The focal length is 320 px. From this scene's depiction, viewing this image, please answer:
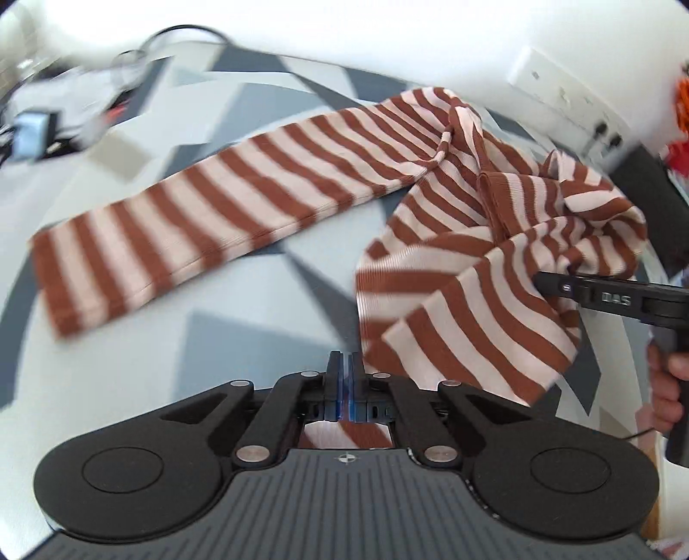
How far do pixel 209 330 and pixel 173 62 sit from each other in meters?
0.370

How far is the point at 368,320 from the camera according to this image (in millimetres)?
186

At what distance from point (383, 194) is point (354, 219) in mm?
40

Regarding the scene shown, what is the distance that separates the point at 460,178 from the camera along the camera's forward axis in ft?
0.939

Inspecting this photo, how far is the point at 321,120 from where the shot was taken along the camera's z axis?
0.953ft

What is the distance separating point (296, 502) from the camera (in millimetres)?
46

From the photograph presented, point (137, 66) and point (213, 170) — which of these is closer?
point (213, 170)

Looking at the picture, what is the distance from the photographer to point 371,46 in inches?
15.02

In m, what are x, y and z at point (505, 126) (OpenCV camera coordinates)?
(0.274, -0.271, 0.458)

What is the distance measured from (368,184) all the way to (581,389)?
0.258m

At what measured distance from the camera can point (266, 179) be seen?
0.233 metres

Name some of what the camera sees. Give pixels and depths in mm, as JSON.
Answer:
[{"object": "rust-and-cream striped garment", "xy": [215, 206], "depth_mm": 207}, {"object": "patterned table cover", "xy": [258, 310], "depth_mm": 181}, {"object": "socket strip", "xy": [560, 99], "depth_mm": 451}]

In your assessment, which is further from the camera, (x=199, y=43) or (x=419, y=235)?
(x=199, y=43)

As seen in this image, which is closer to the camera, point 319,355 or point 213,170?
point 319,355

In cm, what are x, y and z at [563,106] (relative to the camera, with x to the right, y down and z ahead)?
(43.7, -35.7, 46.3)

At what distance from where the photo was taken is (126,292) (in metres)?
0.158

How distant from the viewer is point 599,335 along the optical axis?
25.6 centimetres

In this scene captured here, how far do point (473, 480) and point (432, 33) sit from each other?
1.743ft
